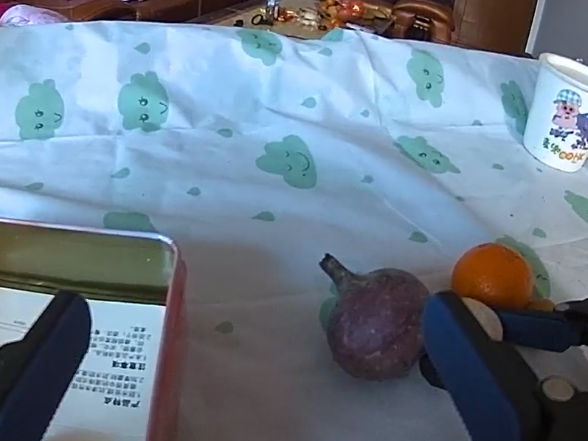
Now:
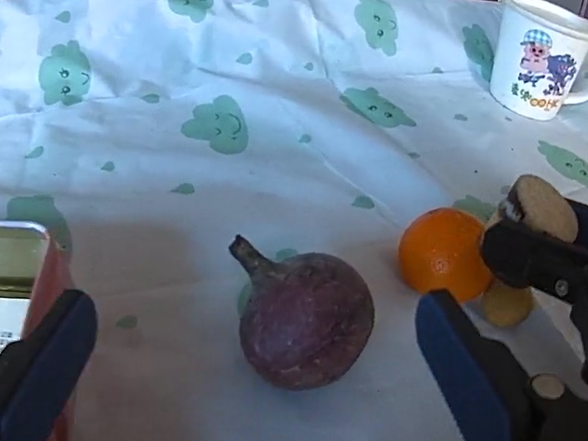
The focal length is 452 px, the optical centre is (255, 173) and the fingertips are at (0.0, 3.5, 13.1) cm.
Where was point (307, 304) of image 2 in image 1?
[385, 301]
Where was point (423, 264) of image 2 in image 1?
[474, 287]
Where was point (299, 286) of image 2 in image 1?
[378, 289]
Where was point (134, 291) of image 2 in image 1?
[229, 301]
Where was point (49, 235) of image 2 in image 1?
[175, 246]
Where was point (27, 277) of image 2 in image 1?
[135, 283]
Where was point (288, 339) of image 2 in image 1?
[372, 328]
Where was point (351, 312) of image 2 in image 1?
[419, 307]
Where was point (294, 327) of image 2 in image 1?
[375, 319]
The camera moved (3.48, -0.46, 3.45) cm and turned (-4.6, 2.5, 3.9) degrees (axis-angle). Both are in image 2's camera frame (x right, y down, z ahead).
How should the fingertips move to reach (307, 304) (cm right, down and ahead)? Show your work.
Match in image 1: (385, 301)
Lens distortion: too large to triangulate
Estimated depth ≈ 13.9 cm
Right of the camera ≈ 1.7 cm
Down from the camera ≈ 4.2 cm
From the fingertips = (right, down, depth) − fingertips = (1.7, 4.2, 13.9) − (0.0, 3.5, 13.1) = (1.7, 0.7, 0.8) cm
Between the fingers? maybe
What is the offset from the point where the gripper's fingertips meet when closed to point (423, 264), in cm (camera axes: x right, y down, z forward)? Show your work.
Match in image 1: (474, 287)
Lens distortion: too large to triangulate
Estimated depth ≈ 18.4 cm
Right of the camera ≈ 7.3 cm
Down from the camera ≈ 3.9 cm
From the fingertips = (right, down, depth) − fingertips = (7.3, 3.9, 18.4) − (0.0, 3.5, 13.1) = (7.3, 0.4, 5.3) cm
Between the fingers? no
